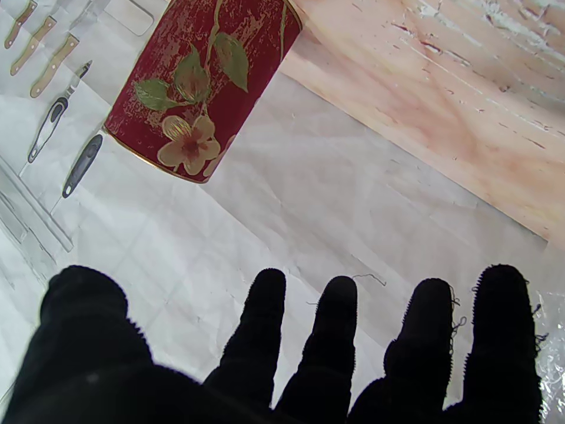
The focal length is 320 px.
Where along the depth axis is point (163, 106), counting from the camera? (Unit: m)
0.248 m.

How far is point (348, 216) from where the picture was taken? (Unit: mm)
477 mm.

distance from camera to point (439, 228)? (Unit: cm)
44.3 cm.

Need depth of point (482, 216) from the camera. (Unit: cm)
42.9 cm.

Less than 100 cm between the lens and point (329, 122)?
Yes.

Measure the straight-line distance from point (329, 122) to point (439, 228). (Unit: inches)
9.0 in.

